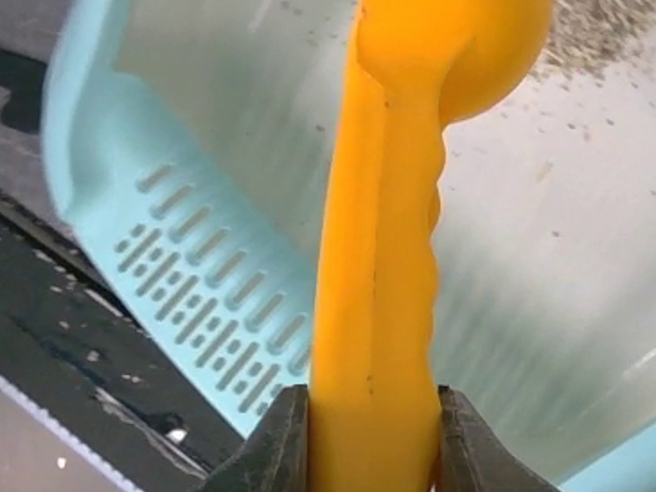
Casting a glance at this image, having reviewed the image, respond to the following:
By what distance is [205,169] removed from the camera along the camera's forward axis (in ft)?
1.18

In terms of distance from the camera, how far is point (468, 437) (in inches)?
4.38

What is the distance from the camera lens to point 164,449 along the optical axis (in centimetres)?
53.1

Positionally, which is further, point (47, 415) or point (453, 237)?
point (47, 415)

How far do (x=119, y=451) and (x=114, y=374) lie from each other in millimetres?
60

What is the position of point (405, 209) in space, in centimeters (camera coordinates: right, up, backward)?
(1.5, 0.7, -14.6)

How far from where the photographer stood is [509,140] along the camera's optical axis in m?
0.38

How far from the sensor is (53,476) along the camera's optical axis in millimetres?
597

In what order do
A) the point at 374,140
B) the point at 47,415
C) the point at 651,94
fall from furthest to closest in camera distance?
the point at 47,415 → the point at 651,94 → the point at 374,140

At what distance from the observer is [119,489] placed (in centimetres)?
56.4

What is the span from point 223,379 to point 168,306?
0.04 metres

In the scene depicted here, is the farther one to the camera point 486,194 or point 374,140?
point 486,194

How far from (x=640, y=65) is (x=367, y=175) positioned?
24.0 cm

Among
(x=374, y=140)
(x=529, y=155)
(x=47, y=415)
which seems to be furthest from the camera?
(x=47, y=415)

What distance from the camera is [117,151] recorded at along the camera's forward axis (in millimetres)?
360

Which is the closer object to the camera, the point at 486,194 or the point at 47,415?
the point at 486,194

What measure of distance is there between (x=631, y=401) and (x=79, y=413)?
385 mm

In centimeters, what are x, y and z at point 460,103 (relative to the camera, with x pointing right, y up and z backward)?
(2.9, 3.0, -16.7)

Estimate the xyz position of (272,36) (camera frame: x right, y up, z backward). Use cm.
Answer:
(-2.8, 11.0, -42.5)

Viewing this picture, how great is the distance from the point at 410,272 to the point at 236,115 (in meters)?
0.32

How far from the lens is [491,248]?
1.281ft

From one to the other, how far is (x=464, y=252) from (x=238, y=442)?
206 millimetres

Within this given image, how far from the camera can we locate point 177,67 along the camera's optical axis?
1.372ft
